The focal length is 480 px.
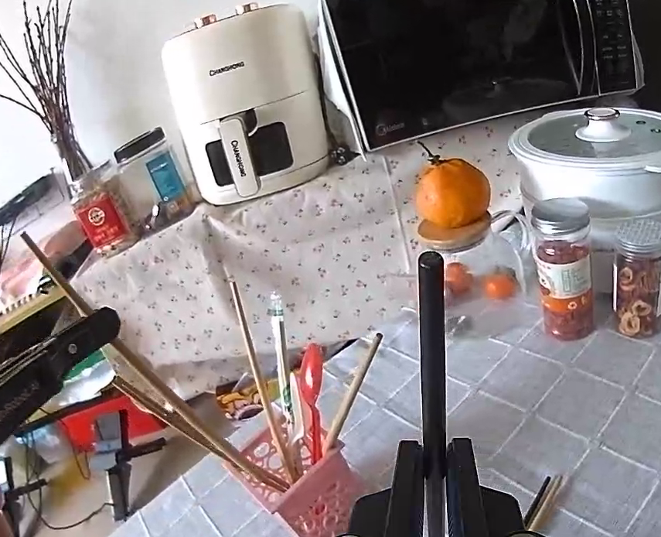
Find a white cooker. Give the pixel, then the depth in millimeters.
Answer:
(604, 160), 416 millimeters

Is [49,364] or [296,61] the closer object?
[49,364]

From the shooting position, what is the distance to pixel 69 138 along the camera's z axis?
0.860 metres

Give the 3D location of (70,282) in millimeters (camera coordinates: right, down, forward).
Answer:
(-476, 9, 773)

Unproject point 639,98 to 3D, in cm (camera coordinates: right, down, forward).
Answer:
(59.7, -37.2, 77.5)

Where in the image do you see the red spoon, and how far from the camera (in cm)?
(310, 384), 31.4 cm

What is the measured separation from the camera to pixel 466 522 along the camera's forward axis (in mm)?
77

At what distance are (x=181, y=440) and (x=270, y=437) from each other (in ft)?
2.220

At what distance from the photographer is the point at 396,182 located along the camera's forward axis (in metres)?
0.715

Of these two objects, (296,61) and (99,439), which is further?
(99,439)

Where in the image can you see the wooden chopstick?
[129,357]

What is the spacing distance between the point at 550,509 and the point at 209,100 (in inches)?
26.51

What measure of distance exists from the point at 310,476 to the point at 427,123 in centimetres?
50.9

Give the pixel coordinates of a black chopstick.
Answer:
(431, 377)

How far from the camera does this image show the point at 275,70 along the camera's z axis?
66.9cm

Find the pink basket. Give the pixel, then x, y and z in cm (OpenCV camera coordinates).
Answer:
[310,492], at (-2.0, 16.2, 32.4)

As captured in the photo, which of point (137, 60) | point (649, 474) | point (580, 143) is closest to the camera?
point (649, 474)

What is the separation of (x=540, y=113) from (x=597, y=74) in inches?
4.50

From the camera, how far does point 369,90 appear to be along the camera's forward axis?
62.1cm

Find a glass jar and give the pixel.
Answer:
[474,283]

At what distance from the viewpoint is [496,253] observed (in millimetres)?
507

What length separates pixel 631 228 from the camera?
40.5cm

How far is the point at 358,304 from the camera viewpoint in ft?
2.574
